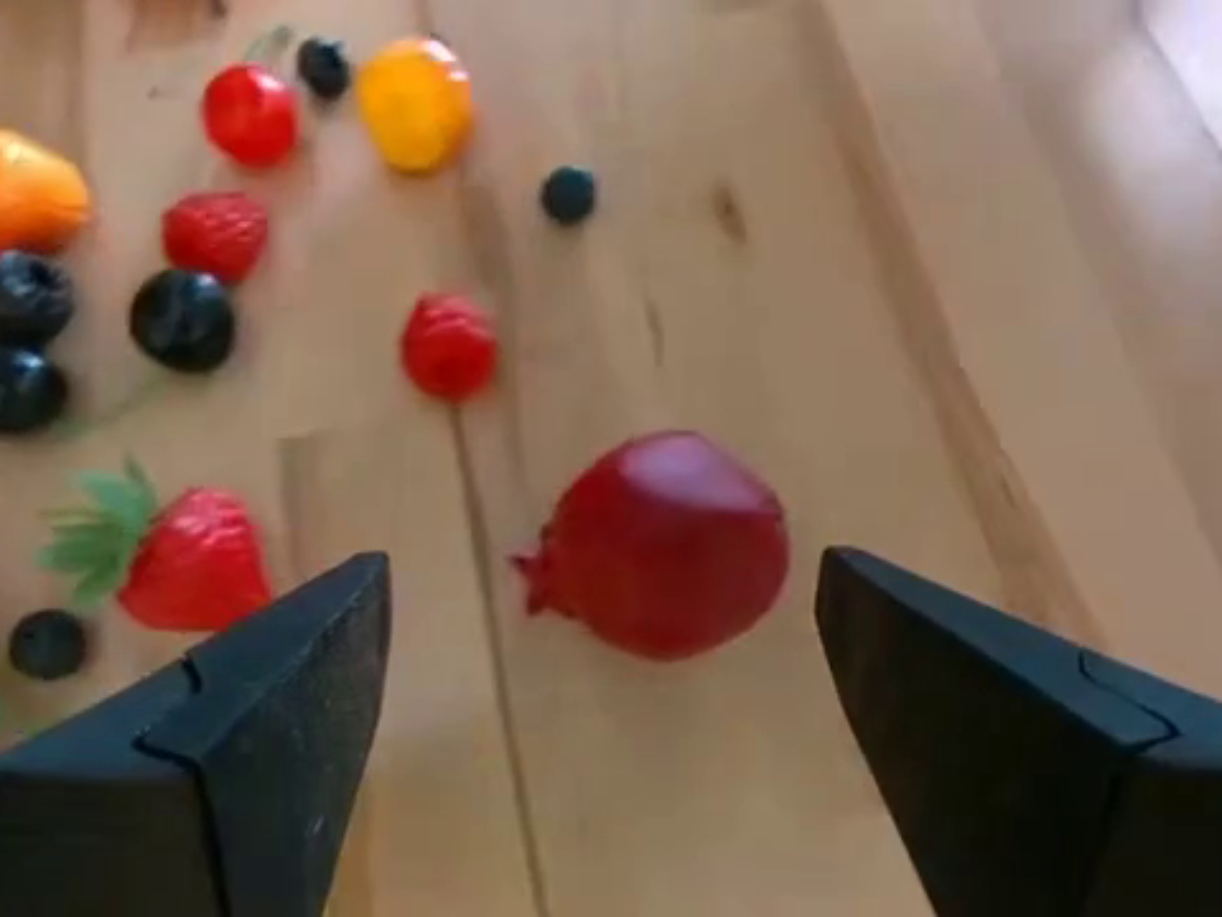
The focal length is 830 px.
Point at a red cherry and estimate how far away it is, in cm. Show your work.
Position in the image: (250, 103)
Edges: (249, 64), (249, 164)
Apparent size = 164 − 64 = 100 px
Physical size ≈ 2.5 cm
Depth = focal length × physical size ÷ apparent size = 830 × 2.5 ÷ 100 = 20.8 cm
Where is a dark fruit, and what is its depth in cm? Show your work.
Position in the image: (182, 317)
Edges: (131, 319), (232, 319)
Apparent size = 232 − 131 = 101 px
Physical size ≈ 2.4 cm
Depth = focal length × physical size ÷ apparent size = 830 × 2.4 ÷ 101 = 19.7 cm
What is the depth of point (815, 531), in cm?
20.0
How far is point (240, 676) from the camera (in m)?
0.071
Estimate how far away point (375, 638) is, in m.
0.097
